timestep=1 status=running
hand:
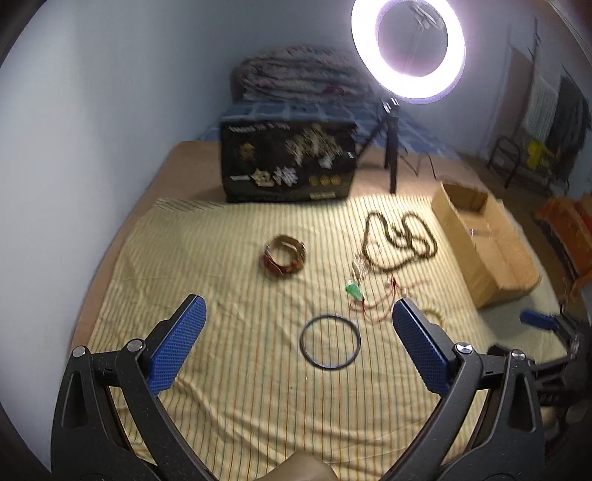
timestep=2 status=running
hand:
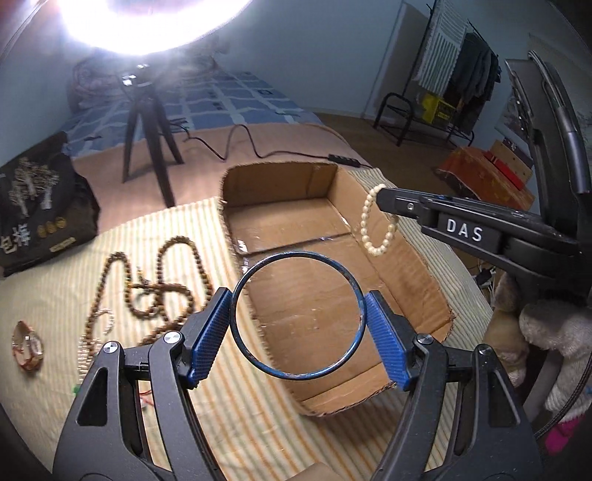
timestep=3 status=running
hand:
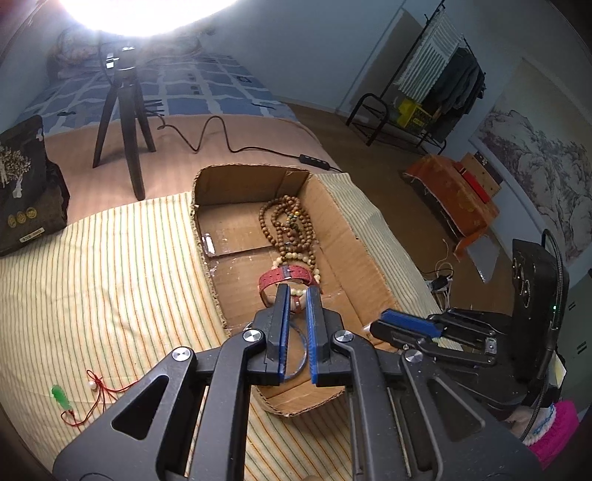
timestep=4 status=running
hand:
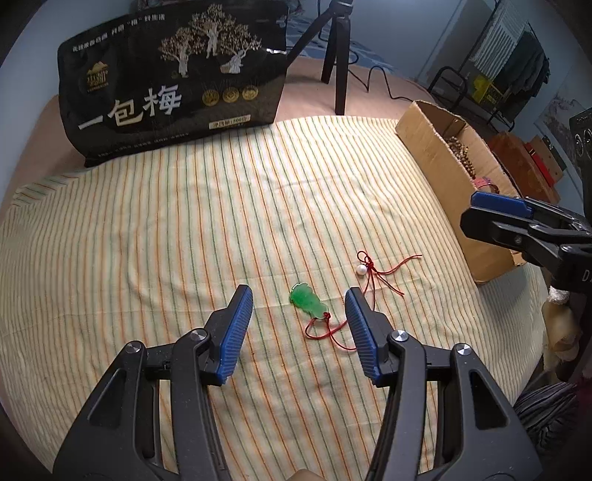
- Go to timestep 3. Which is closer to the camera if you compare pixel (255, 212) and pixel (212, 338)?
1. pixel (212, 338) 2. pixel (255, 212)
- 1
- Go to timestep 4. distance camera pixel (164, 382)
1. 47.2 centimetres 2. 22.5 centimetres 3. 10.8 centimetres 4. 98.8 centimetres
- 3
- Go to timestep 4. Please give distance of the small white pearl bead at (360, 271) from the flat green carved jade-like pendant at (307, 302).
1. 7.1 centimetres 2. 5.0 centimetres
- 2
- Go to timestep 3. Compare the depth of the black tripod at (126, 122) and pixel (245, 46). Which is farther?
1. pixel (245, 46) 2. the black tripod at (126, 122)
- 1
